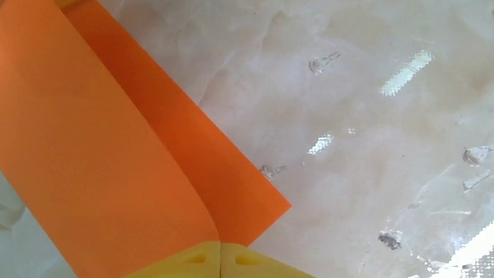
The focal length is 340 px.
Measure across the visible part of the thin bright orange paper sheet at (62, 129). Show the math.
Real size ~ 8.7 cm
Edges: (9, 181), (144, 53)
Size in the image = sqrt((144 - 9)**2 + (181 - 53)**2) = 186 px
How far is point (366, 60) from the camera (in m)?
0.15
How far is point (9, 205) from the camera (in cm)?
17.0
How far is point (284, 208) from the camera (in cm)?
14.5
